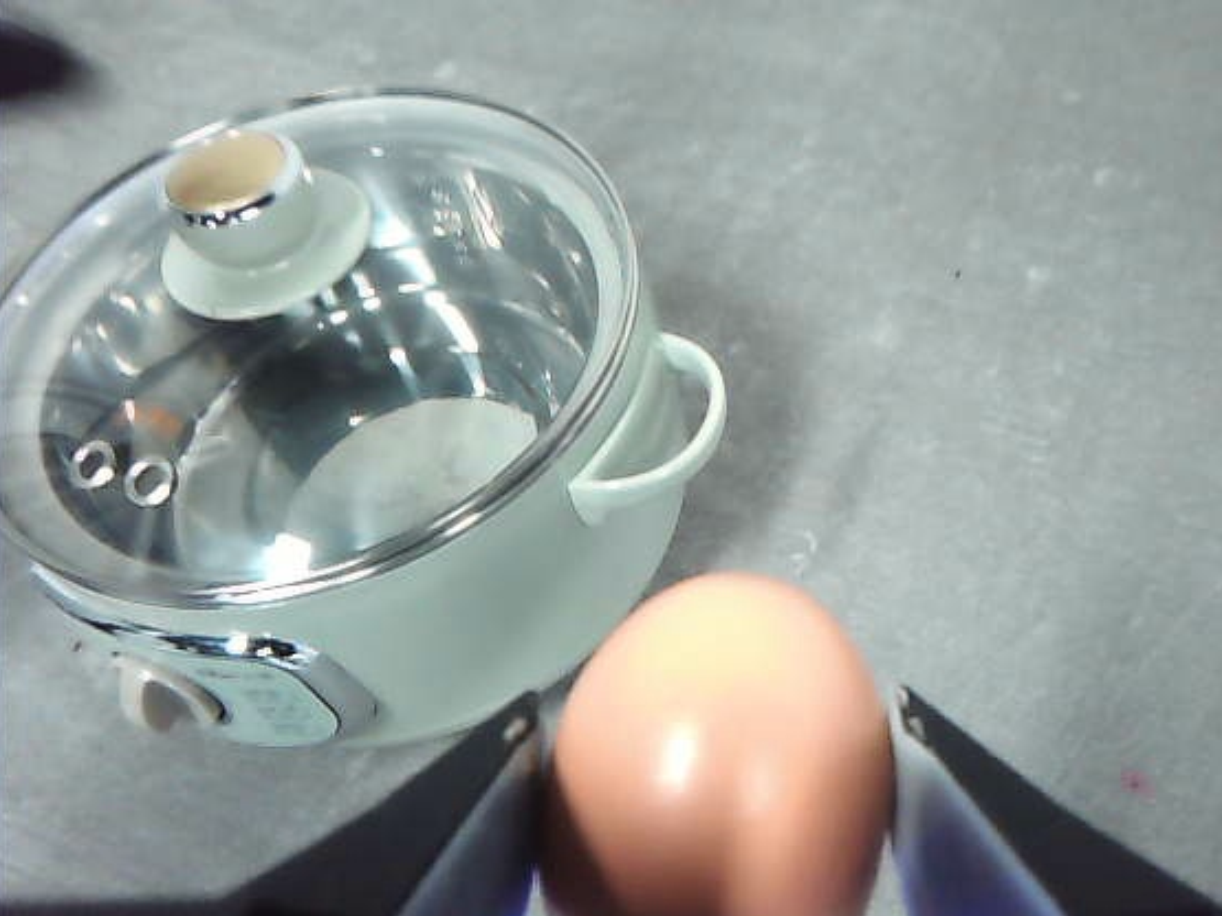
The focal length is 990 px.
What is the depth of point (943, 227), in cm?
54.1
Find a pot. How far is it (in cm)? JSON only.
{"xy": [467, 606], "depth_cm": 32.5}
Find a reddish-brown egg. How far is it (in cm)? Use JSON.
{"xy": [721, 780], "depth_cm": 10.1}
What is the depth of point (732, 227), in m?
0.556
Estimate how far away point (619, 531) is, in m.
0.359
